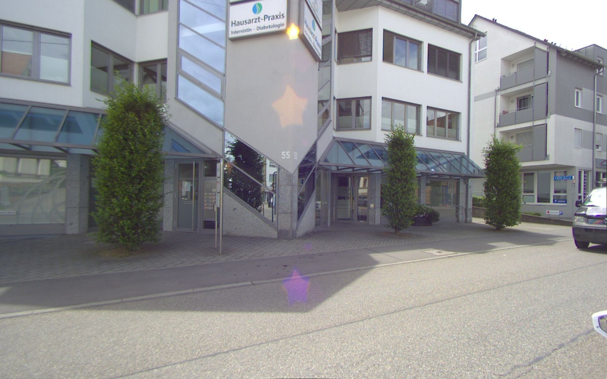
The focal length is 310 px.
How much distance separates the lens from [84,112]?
9.88 m

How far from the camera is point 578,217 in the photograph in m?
9.78

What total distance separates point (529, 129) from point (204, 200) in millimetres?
25860

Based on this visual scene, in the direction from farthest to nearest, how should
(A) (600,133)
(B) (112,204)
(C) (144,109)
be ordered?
(A) (600,133), (C) (144,109), (B) (112,204)

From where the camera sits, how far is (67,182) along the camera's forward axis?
964 cm

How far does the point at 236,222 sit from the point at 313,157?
373 centimetres

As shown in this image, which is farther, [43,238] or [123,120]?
[43,238]

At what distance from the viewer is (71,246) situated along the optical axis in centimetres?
755

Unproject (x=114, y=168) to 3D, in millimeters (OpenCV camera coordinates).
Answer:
(-4267, -496, 6932)

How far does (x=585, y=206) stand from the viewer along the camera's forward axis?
380 inches

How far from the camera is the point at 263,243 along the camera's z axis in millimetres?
8447

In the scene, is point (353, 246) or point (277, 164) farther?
point (277, 164)

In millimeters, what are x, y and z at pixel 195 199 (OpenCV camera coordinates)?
(-3761, 238, 10588)

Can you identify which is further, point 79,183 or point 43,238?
point 79,183

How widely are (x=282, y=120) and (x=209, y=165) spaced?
4.79 metres

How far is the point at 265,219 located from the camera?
9480 mm

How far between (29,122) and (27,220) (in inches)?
111

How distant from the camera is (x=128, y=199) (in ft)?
23.6

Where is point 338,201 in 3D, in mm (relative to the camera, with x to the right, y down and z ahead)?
(1854, 541, 17724)

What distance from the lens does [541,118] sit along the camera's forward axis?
22.5m

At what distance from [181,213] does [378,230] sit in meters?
7.13

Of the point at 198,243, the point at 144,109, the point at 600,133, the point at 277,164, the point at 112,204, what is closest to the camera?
the point at 112,204

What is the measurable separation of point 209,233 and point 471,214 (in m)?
19.1
